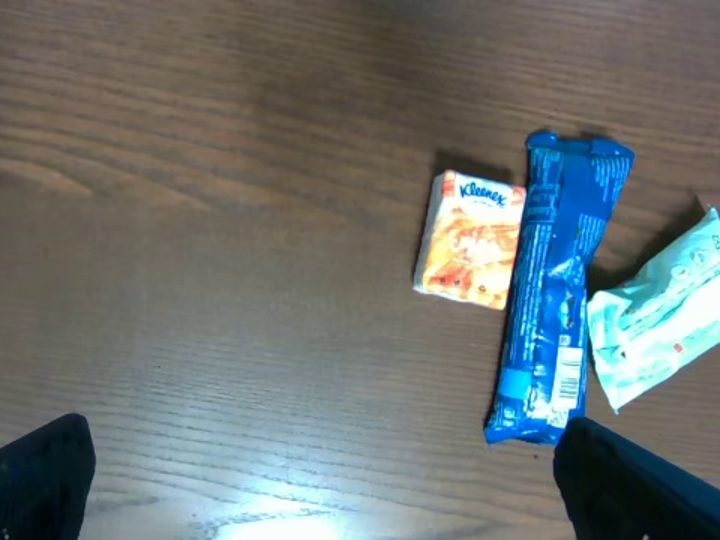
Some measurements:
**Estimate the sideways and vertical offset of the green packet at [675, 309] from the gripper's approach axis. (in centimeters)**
20.8 cm to the right, 7.3 cm down

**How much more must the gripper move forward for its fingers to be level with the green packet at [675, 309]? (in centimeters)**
Around 17.4 cm

